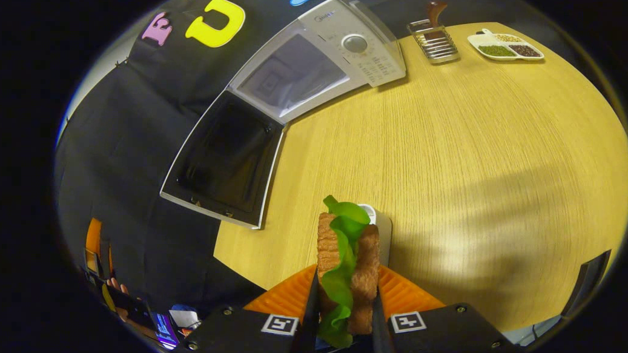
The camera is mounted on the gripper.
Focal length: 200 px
Prompt: How much is the distance from the surface at (454, 263) to the surface at (341, 134) (centimetres)?
Response: Around 31.2 cm.

Prompt: Between the surface at (454, 263) and the surface at (286, 53), what's closest to the camera?
Response: The closer one is the surface at (454, 263).

Prompt: Depth of the surface at (430, 250) from the viewer (centimetres)?
Response: I'd estimate 16.3 cm.

